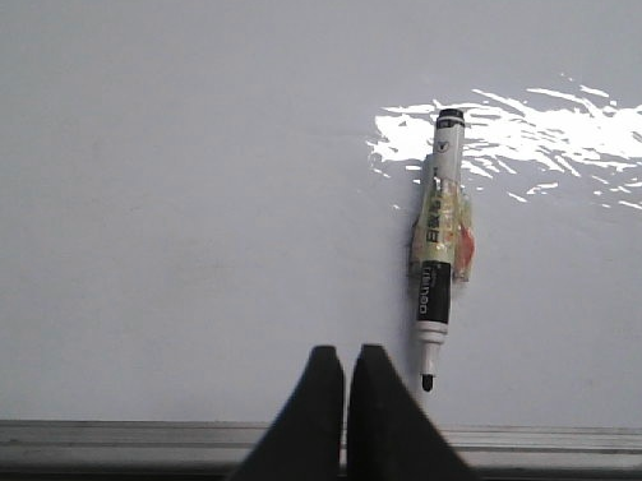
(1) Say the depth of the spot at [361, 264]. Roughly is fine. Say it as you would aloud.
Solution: thirty-one centimetres
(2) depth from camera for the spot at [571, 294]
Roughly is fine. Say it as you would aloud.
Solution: thirty-one centimetres
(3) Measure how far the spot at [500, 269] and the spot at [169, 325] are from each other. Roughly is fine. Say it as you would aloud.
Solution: sixteen centimetres
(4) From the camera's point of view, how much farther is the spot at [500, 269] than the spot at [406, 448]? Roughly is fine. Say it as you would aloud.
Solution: twenty-three centimetres
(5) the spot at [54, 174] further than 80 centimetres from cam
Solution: no
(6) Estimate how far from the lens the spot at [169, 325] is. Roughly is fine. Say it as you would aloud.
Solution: thirty centimetres
